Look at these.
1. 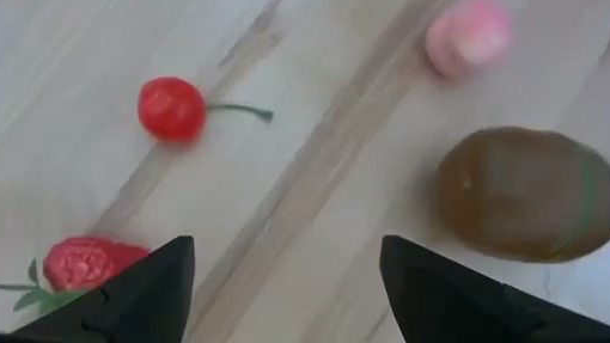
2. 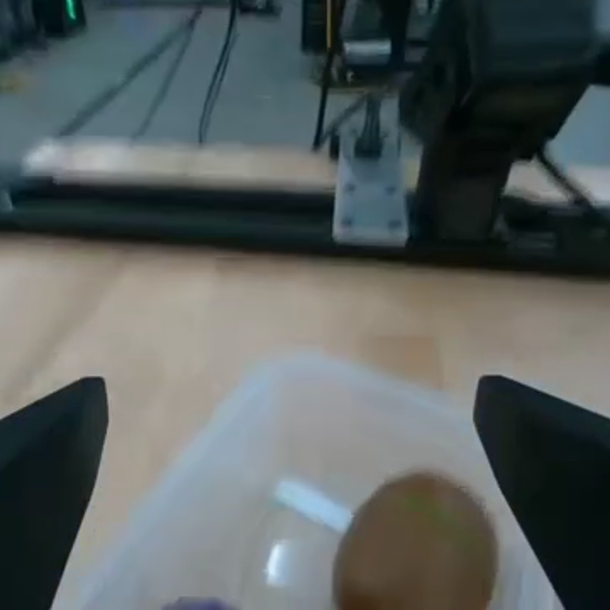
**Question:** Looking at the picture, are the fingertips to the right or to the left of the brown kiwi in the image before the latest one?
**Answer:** left

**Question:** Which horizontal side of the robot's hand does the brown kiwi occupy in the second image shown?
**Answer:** right

